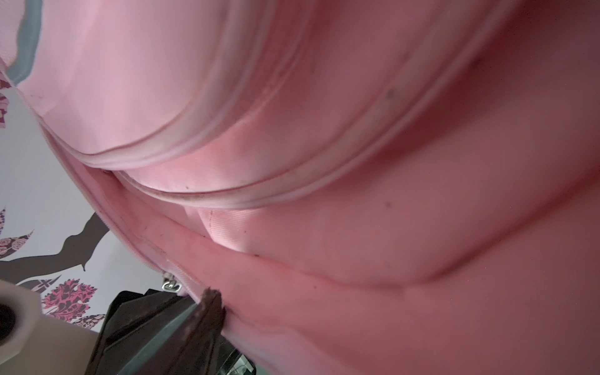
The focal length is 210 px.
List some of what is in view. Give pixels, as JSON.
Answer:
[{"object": "slider", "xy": [171, 285]}]

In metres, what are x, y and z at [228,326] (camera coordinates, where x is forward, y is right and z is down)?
(0.091, -0.028, 0.058)

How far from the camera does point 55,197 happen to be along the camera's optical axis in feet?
1.486

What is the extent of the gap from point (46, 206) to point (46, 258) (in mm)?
103

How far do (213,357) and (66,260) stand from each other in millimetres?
616

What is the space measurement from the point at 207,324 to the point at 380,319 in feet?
0.218

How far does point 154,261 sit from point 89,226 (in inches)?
20.60

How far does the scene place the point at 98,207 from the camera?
0.473ft

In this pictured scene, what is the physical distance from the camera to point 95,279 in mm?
494

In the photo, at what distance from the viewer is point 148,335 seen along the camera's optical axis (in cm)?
12.6

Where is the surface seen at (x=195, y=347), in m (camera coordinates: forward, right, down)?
(0.067, -0.031, 0.049)

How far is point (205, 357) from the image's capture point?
0.240 ft

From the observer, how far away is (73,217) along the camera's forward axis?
0.471 metres

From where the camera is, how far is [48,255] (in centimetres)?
44.6

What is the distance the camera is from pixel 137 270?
0.544m
